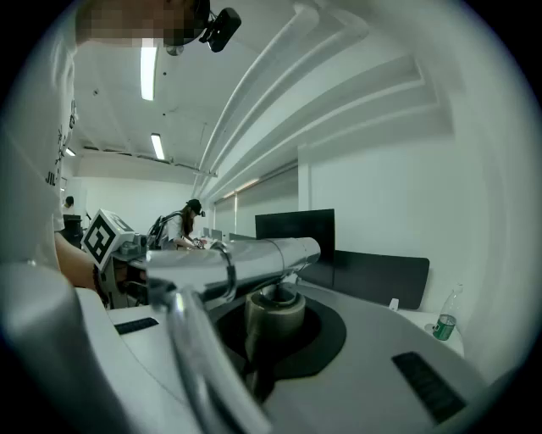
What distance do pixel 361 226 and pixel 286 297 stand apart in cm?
69.7

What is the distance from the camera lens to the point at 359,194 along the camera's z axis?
23.98 inches

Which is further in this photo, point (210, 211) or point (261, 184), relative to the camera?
point (210, 211)

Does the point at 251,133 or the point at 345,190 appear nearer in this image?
the point at 345,190

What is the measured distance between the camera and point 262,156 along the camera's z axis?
4.417 feet

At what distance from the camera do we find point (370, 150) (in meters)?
0.547

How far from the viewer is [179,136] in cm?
225.6

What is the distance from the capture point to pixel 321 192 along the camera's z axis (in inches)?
31.68

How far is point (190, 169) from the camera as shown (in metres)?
3.584

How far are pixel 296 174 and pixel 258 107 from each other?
27.13 inches

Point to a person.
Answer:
(183, 223)

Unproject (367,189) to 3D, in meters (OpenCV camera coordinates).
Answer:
(0.502, -0.141, 0.576)

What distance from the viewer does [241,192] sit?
2.214 meters

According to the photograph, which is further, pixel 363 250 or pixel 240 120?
pixel 240 120

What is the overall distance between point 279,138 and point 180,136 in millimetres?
2600

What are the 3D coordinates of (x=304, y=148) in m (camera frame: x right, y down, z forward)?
(0.249, -0.513, 0.892)

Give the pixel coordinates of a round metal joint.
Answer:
(273,315)

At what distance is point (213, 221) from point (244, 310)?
13.234 ft

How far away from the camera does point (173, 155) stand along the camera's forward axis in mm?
2953
